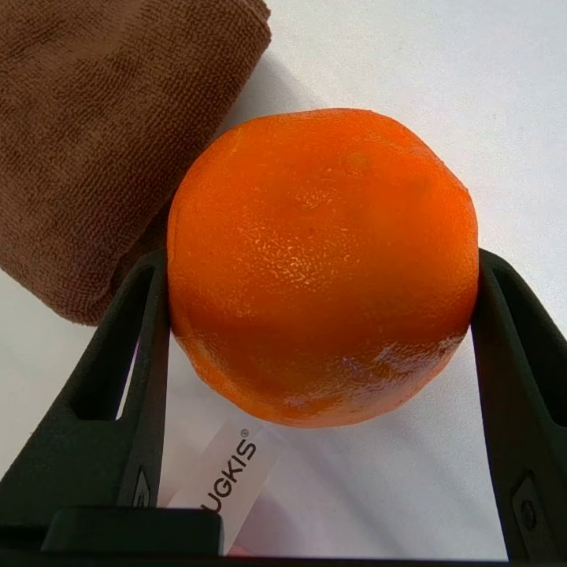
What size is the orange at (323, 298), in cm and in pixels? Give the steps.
True span ≈ 7.0 cm
Edges: (315, 110), (330, 425)
Apparent span = sqrt((330 - 315)^2 + (425 - 110)^2) = 315 px
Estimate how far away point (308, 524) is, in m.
0.17
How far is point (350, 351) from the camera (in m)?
0.10
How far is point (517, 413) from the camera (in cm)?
9.1
